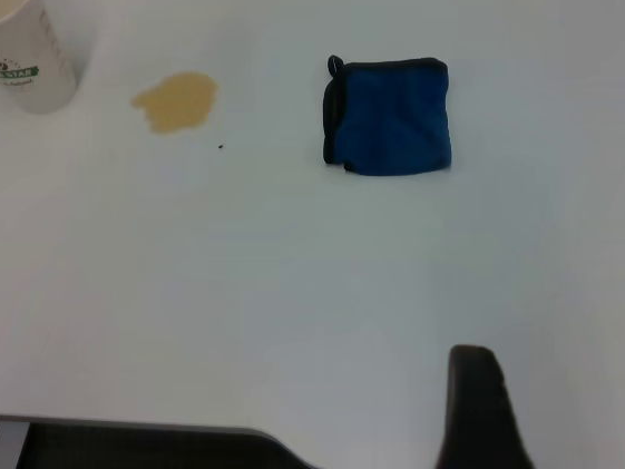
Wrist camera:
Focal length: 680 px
> Cropping slivers off the image's upper edge, which object is lost sooner, the cup or the blue rag?
The cup.
> Drag the tea stain horizontally toward the nearest side edge of the frame. Which of its sides is at the back, left or right?
Right.
> Suppose the tea stain and the blue rag swapped spots. In the image, which side of the tea stain would the blue rag then be on: left or right?
Left.
> Filling the blank in 'the blue rag is to the ___ of the cup', which word makes it true, left or right?
Right.
